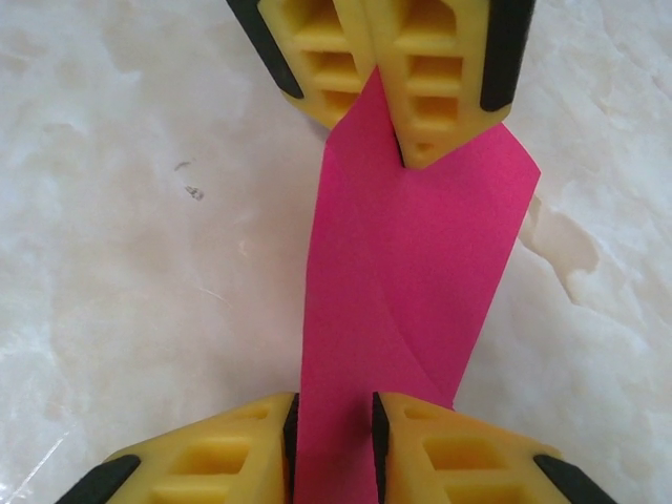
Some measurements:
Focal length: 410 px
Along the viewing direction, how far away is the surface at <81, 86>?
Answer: Close to 0.126 m.
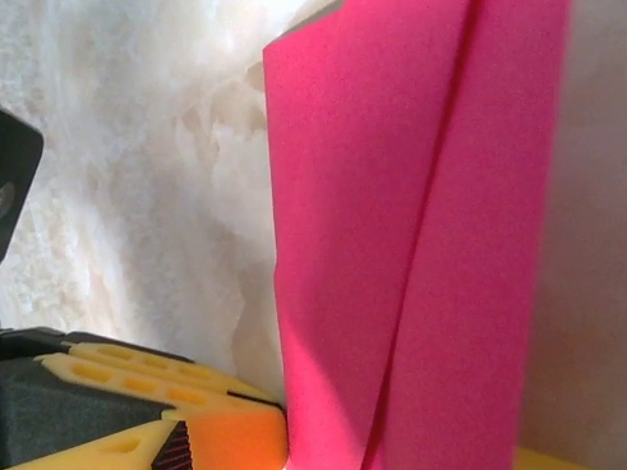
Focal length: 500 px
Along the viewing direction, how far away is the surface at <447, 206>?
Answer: Close to 0.083 m.
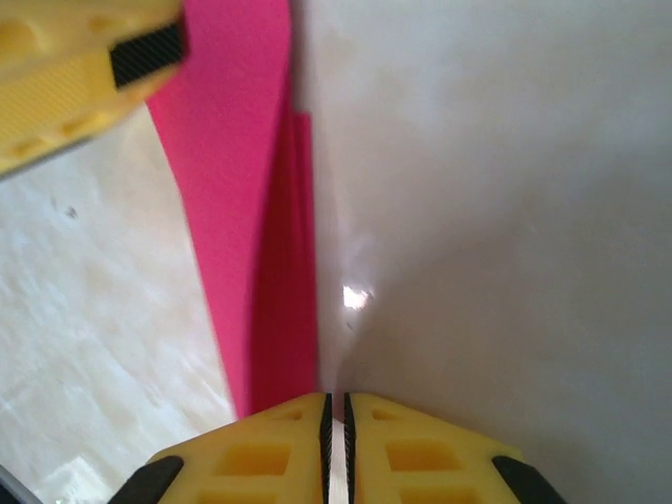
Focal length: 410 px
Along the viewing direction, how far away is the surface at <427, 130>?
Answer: Close to 0.069 m.
